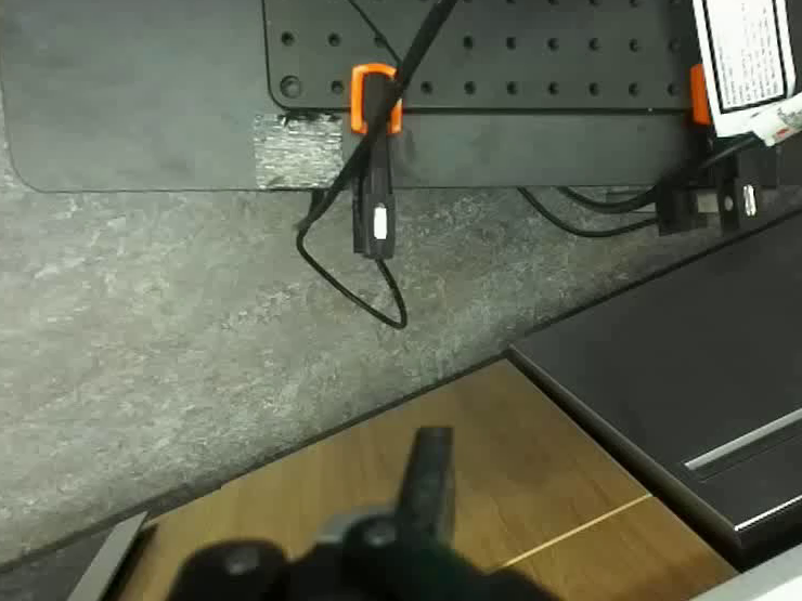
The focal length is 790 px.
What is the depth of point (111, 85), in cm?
43.8
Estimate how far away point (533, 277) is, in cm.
129.6
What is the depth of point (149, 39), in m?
0.437
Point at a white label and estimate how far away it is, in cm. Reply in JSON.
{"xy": [746, 34], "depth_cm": 46.4}
